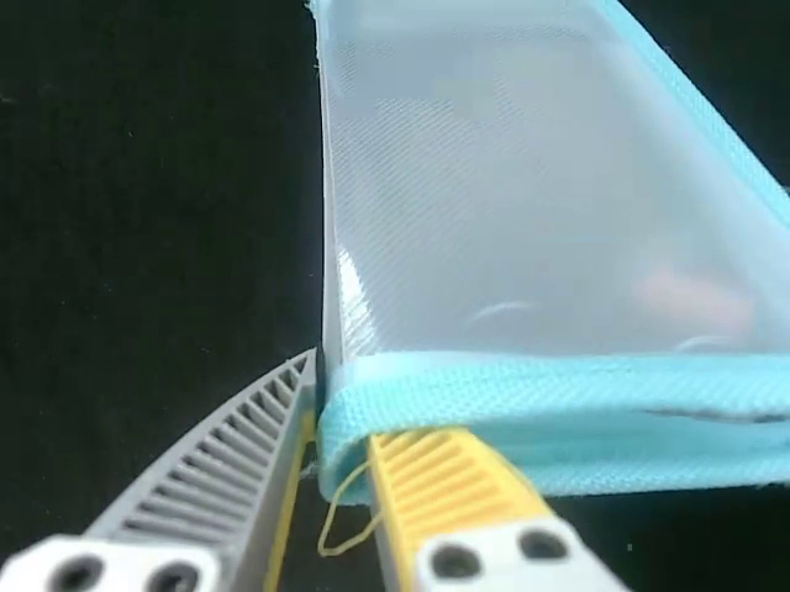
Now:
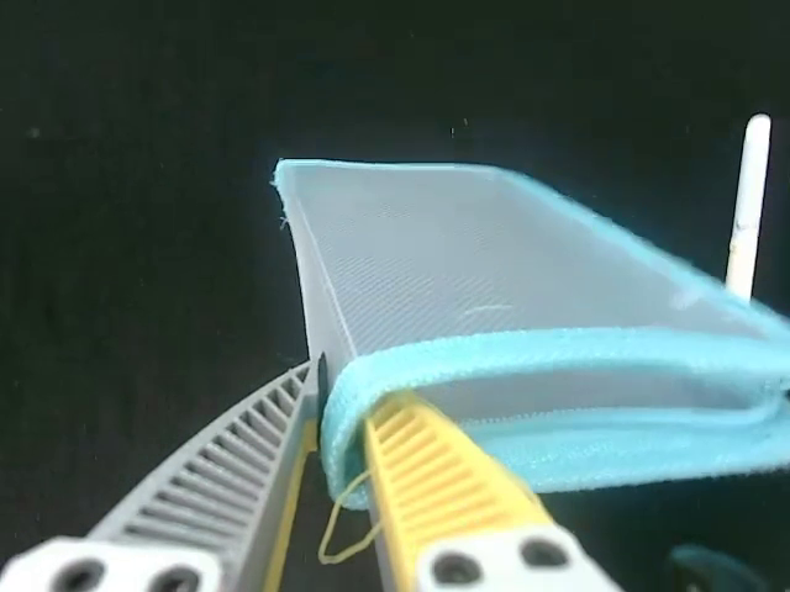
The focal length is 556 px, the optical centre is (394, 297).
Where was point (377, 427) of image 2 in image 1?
moved
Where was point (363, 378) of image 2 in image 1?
moved
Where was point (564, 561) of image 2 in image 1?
on the gripper
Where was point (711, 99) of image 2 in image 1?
out of view
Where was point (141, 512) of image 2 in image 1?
on the gripper
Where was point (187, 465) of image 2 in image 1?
on the gripper
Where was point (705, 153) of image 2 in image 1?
out of view
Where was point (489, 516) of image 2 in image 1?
on the gripper
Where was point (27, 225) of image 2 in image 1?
out of view
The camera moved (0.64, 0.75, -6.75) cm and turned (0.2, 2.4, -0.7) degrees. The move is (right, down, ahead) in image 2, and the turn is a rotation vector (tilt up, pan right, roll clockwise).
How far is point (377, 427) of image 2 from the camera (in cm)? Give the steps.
Match in image 1: it moved, so can't triangulate
Estimated depth ≈ 10.0 cm
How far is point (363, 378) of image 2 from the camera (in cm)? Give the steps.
Match in image 1: it moved, so can't triangulate
Estimated depth ≈ 10.3 cm
